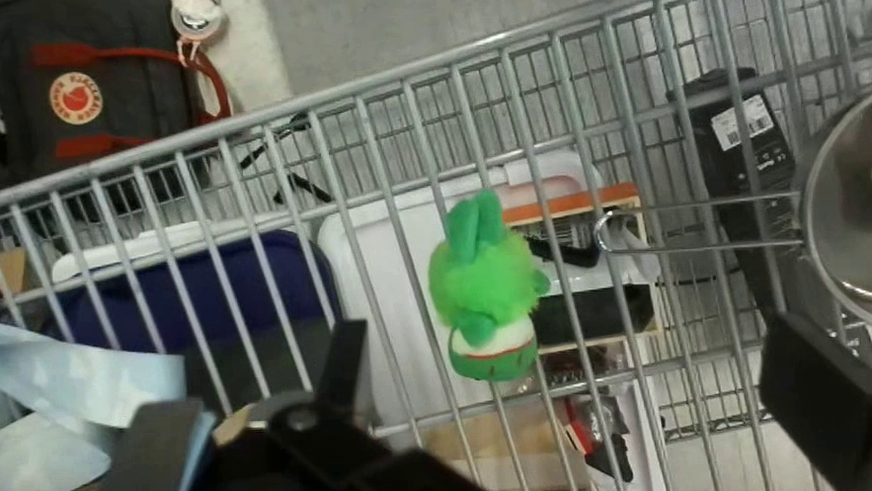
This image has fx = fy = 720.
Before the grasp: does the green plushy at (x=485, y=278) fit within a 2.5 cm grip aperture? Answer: no
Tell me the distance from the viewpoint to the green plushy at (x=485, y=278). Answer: I'd say 29.5 cm.
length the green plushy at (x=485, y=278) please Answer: Around 8.1 cm, longest side.
